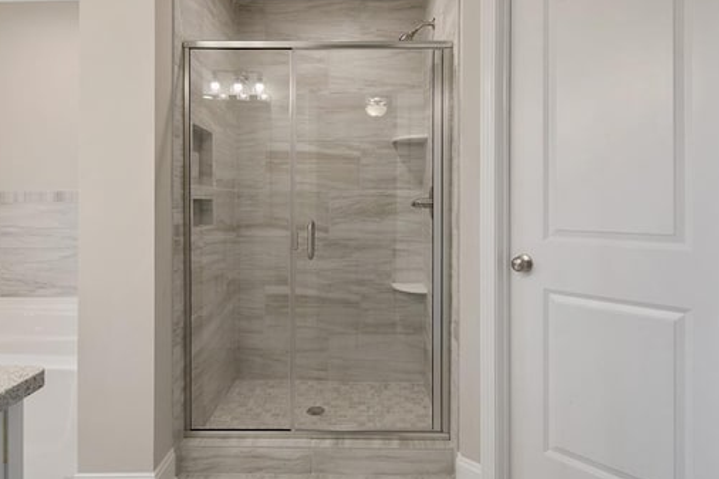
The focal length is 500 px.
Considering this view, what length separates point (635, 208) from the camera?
156cm

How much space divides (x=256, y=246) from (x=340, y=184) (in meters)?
0.49

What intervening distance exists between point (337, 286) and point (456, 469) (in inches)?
35.7

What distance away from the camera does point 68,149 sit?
9.51ft

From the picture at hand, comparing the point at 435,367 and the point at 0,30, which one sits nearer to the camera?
the point at 435,367

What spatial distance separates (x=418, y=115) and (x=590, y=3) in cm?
82

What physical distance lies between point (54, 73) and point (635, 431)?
11.0ft

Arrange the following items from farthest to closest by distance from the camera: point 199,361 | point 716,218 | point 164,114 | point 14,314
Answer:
1. point 14,314
2. point 199,361
3. point 164,114
4. point 716,218

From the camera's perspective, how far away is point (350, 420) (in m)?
2.30

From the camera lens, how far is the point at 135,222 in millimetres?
1839

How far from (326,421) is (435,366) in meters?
0.56

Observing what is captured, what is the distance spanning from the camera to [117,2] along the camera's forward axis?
1.80 meters

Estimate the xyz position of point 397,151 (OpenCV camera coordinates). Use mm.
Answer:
(171, -403, 2267)

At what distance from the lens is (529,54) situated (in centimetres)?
177

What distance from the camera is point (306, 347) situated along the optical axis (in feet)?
7.65

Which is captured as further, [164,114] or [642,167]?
[164,114]

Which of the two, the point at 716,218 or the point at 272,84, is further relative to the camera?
the point at 272,84

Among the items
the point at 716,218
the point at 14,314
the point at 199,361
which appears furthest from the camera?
the point at 14,314

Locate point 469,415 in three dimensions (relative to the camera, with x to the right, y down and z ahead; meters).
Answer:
(0.43, 0.69, 1.98)

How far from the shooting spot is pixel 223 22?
280 cm

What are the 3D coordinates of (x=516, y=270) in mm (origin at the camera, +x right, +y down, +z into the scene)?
(575, 113, 1845)

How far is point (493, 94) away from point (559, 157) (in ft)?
1.08

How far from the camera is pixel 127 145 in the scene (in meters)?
1.83
